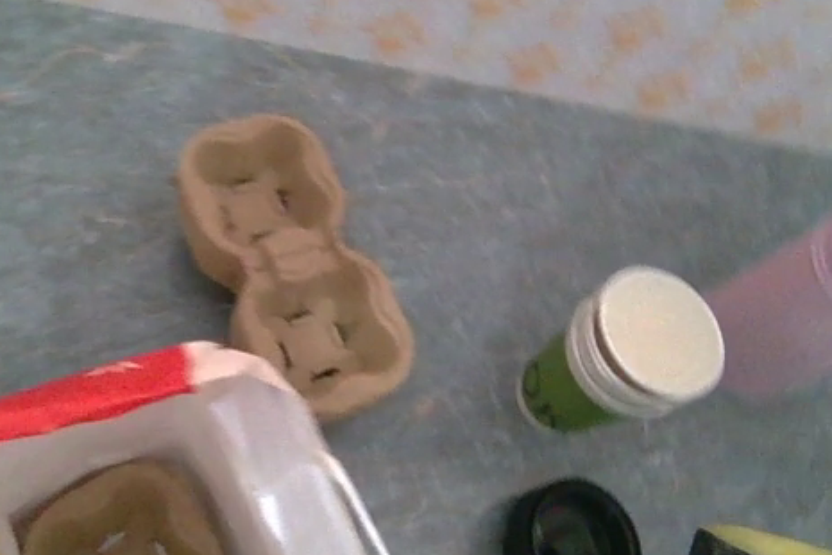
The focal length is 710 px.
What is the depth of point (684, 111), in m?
0.741
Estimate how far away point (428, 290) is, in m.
0.588
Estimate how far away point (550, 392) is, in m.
0.510
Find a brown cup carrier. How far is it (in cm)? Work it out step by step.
Location: (315, 312)
Opposite edges: (219, 124), (356, 408)
Size in the image = √((356 − 219)² + (408 − 124)²) = 315 px
Actual size ≈ 21.6 cm
Depth = focal length × actual size / size in the image = 710 × 21.6 / 315 = 48.7 cm
